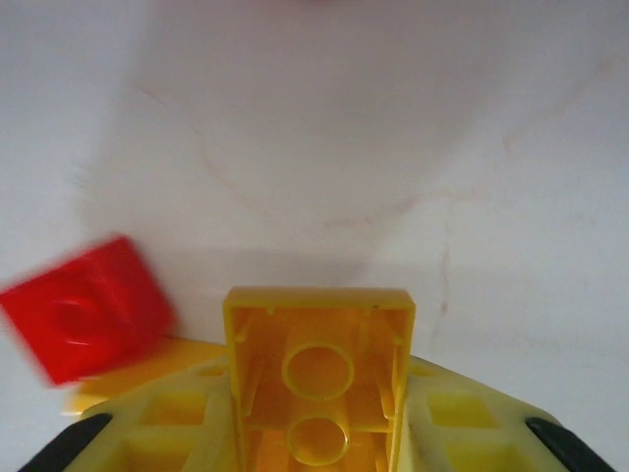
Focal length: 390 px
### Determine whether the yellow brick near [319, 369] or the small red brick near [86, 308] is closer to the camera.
the yellow brick

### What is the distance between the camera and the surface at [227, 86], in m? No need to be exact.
0.10 metres

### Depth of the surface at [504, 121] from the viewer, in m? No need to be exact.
0.10 metres

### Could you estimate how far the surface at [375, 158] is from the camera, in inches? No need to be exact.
4 inches

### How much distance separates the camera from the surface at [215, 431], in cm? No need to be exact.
6 centimetres

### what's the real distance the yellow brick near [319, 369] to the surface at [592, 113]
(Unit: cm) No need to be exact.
10 centimetres

